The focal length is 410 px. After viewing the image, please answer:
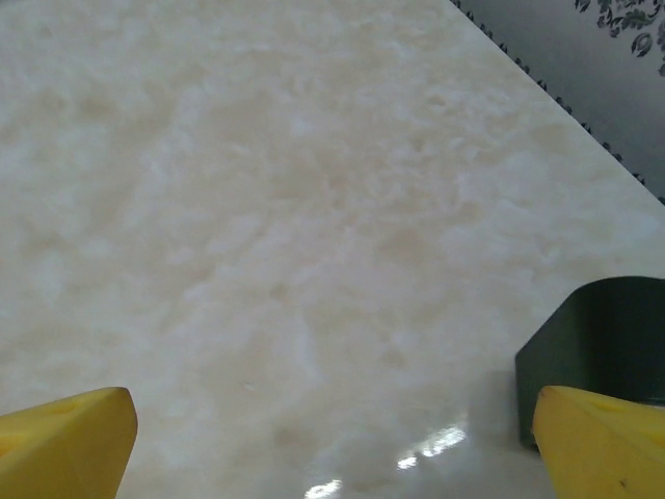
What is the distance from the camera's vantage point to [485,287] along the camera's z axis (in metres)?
0.245

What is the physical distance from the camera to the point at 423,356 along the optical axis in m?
0.228

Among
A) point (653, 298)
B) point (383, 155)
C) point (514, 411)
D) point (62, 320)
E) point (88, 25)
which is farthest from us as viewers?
point (88, 25)

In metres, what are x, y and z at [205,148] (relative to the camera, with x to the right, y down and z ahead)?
(-0.098, -0.082, 0.315)

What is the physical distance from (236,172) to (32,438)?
25.1 cm

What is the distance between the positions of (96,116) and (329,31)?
0.716 ft

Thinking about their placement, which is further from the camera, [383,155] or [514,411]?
[383,155]

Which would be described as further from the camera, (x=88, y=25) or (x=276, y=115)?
(x=88, y=25)

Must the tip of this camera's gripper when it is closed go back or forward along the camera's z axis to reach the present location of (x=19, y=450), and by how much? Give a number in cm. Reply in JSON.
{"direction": "back", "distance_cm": 2.9}

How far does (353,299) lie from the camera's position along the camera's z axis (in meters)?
0.246

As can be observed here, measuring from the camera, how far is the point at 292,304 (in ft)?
0.814

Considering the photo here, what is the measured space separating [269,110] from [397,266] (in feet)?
0.559

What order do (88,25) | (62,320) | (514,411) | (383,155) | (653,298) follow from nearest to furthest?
1. (653,298)
2. (514,411)
3. (62,320)
4. (383,155)
5. (88,25)

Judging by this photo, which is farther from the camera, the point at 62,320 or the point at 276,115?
the point at 276,115

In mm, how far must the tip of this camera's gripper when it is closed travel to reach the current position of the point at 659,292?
119

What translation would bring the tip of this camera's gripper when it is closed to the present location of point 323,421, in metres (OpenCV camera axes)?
(-0.005, 0.053, 0.122)

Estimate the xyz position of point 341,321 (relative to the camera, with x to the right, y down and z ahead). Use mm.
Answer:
(5, 40, 241)

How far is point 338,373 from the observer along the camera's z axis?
226mm

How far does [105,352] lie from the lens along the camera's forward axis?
0.791 ft

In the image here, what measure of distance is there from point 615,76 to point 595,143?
2.04 inches

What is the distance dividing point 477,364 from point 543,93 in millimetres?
225

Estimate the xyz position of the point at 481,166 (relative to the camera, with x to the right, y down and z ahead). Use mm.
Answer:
(105, -61, 287)

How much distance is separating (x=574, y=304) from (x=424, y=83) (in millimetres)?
241

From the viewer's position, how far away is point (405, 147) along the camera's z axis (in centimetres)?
30.1

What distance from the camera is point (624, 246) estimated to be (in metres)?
0.250

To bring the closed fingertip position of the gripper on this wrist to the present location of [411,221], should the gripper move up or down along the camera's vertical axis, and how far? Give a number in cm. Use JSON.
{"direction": "up", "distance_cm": 5.6}

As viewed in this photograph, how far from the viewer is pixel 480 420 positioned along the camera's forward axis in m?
0.210
